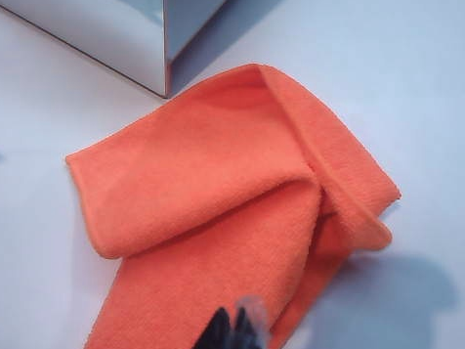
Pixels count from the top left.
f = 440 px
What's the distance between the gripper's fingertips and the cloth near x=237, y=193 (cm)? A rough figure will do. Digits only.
13
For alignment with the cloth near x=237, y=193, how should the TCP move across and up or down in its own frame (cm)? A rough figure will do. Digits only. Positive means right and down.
[-1, 6]
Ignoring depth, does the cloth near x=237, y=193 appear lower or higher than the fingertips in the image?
higher
